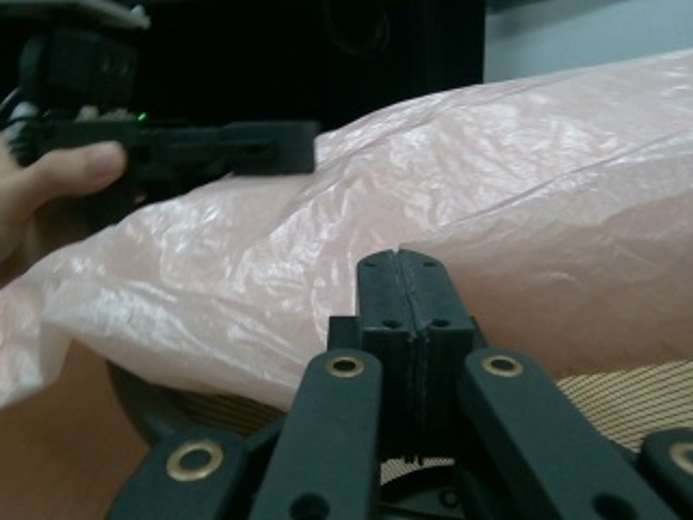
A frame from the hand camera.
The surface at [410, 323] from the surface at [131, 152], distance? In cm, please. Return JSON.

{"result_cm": 17.8}

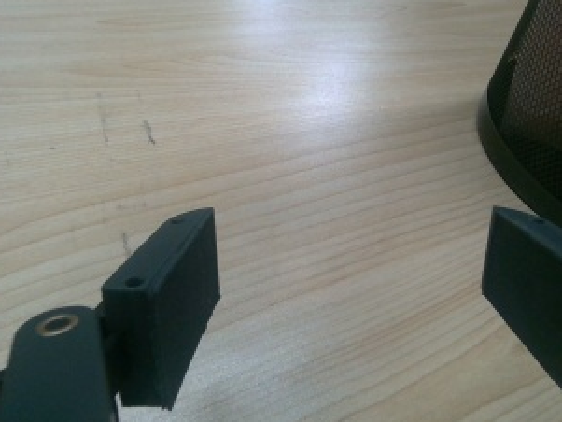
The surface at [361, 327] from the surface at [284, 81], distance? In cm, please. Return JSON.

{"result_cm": 17.5}

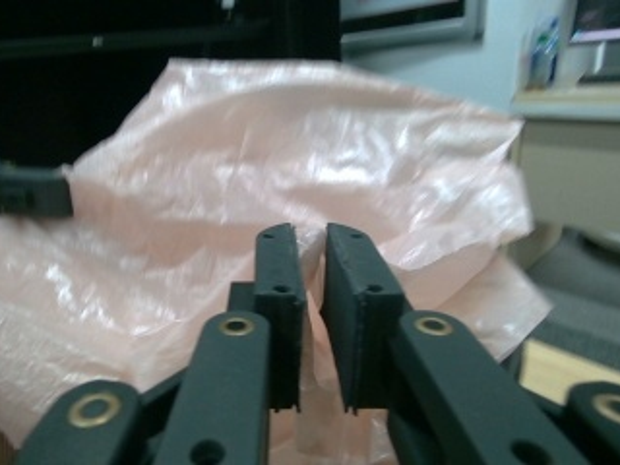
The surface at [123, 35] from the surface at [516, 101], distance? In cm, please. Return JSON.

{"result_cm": 126.6}

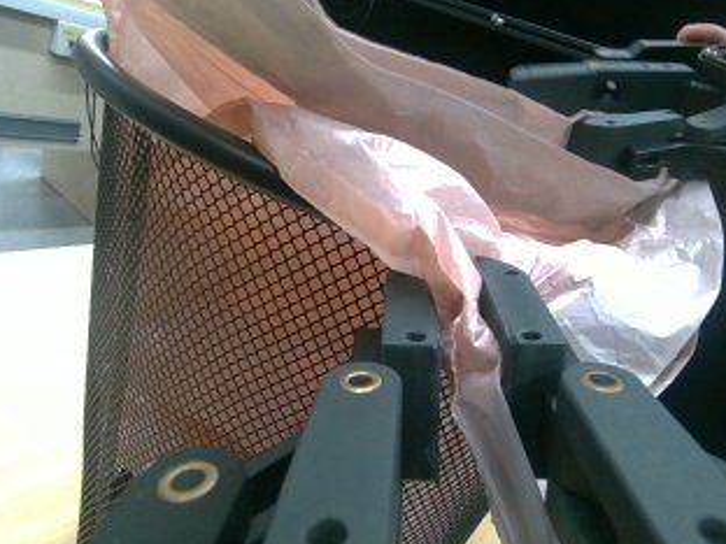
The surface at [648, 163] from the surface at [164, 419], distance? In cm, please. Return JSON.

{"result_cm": 18.9}

